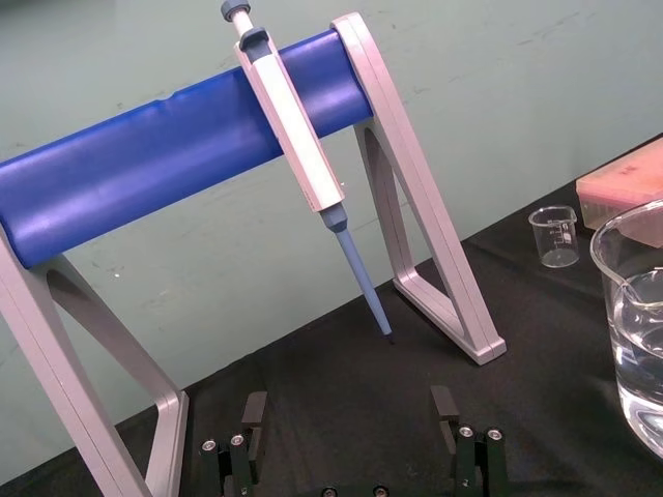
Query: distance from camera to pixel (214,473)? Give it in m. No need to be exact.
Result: Maybe 0.14 metres.
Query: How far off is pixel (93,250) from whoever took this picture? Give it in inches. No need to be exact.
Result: The depth is 24 inches.
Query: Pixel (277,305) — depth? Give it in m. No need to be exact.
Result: Roughly 0.72 metres.
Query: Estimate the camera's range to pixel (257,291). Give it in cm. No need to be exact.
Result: I'd estimate 71 centimetres.
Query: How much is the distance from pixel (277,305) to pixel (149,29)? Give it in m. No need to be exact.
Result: Close to 0.46 metres.
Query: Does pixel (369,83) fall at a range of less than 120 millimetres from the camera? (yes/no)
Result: no
